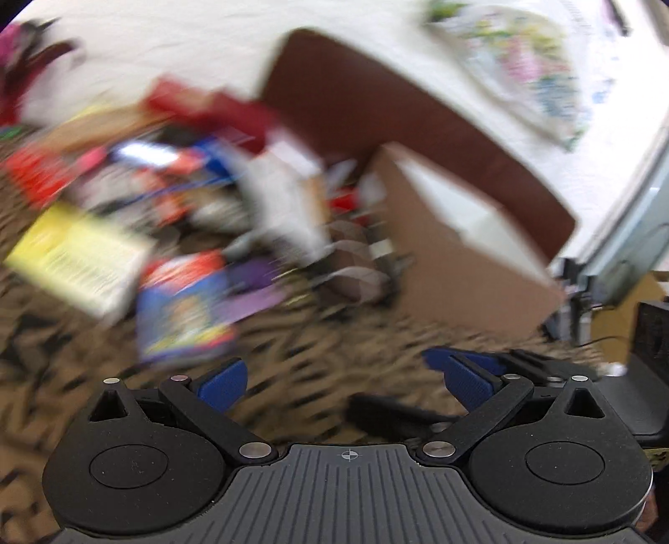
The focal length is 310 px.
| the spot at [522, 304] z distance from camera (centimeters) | 40.0 |
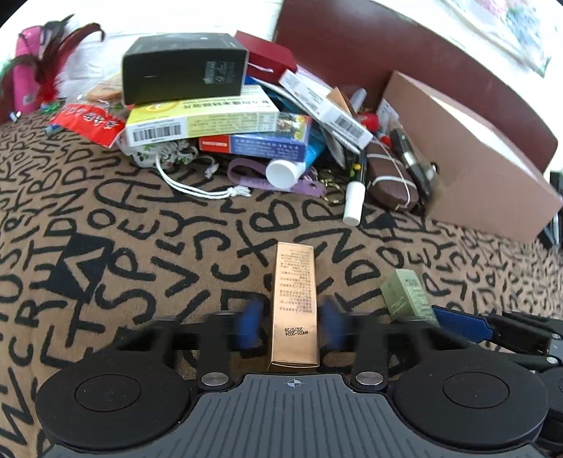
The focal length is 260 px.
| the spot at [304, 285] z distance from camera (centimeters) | 14.2 |
